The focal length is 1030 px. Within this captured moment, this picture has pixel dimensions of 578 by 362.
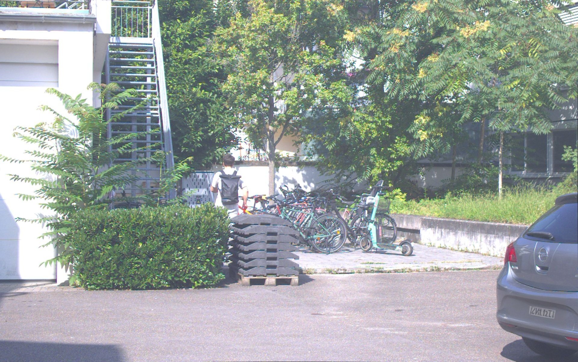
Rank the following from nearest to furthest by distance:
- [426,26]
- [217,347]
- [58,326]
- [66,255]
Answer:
[217,347], [58,326], [66,255], [426,26]

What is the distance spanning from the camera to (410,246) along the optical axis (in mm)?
18417

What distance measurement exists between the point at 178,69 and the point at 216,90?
1.13 meters

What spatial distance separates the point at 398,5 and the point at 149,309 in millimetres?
14633

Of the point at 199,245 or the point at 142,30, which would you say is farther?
the point at 142,30

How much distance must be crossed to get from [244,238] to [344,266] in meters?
2.18

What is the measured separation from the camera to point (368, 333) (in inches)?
408

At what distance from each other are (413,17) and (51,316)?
14.3 meters

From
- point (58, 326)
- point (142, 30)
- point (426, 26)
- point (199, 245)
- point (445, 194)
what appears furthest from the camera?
point (142, 30)

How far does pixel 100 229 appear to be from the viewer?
13604 mm

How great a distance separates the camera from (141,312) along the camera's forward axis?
1152 centimetres

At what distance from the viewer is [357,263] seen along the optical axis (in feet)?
56.0

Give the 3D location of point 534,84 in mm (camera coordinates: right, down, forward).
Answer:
(4928, -1825, 20579)

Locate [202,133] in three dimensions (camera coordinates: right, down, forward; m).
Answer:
(-2.15, -1.11, 26.16)

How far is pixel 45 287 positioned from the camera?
1510cm

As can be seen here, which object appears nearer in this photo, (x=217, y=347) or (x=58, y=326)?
(x=217, y=347)

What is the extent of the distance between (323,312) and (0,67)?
6.91 metres

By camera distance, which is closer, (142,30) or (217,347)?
(217,347)

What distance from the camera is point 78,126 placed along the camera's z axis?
15467mm

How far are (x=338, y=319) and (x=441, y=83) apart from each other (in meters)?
10.2

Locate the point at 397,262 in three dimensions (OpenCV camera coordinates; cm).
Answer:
(183, 141, 1712)

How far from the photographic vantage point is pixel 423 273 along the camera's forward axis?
16505 millimetres

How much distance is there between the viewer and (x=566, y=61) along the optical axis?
20.4 meters
